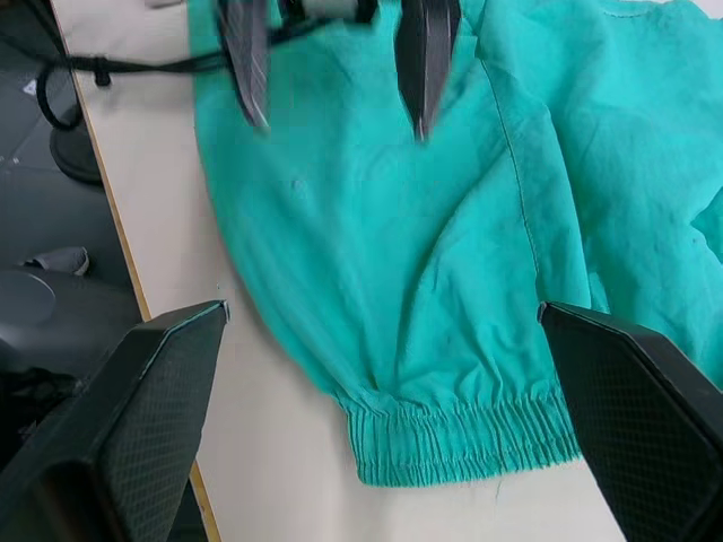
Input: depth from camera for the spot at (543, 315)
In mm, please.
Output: 102
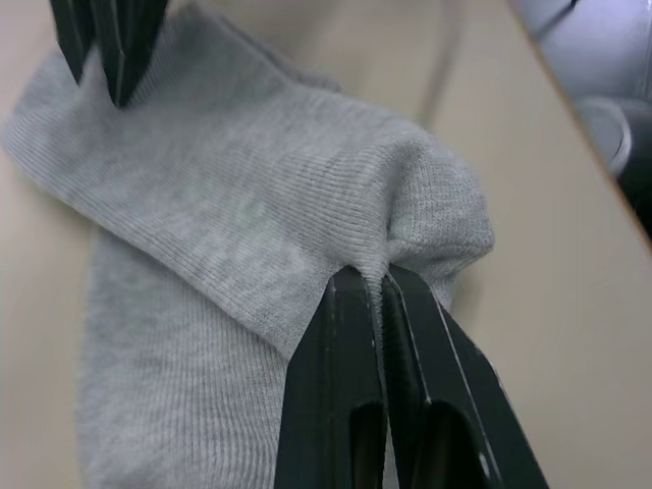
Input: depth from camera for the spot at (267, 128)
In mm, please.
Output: 128
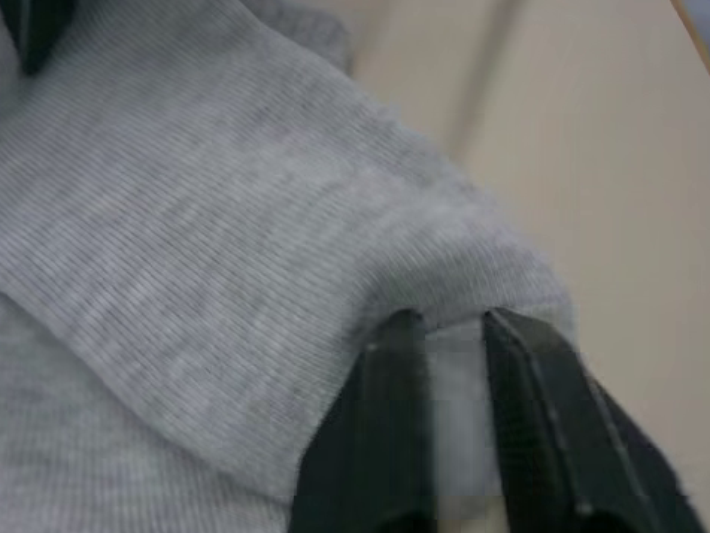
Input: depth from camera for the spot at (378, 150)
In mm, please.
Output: 116
